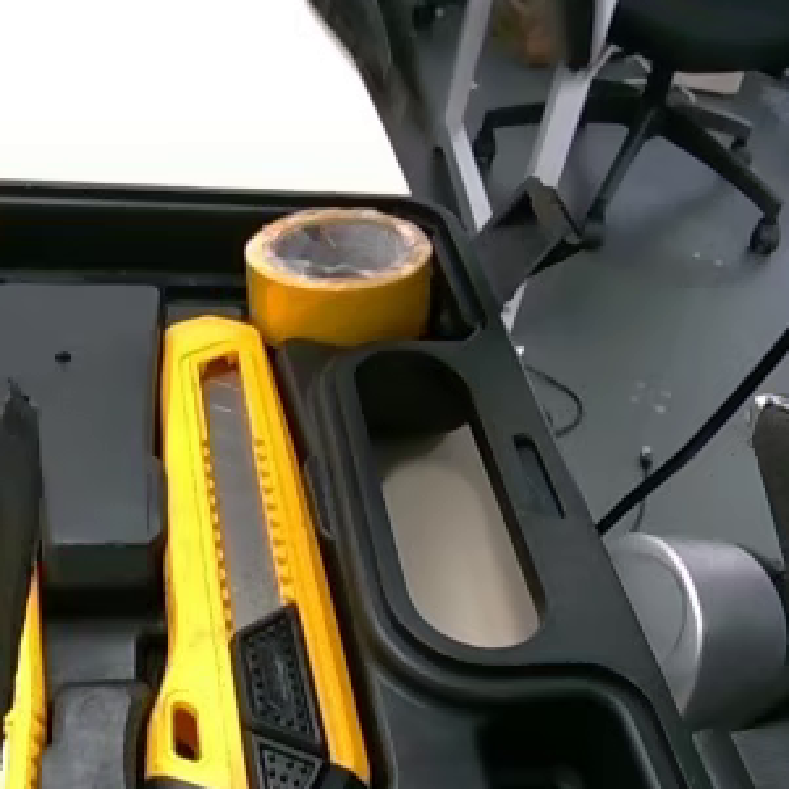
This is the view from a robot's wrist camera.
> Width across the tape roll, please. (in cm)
4.5 cm
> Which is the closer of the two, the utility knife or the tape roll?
the utility knife
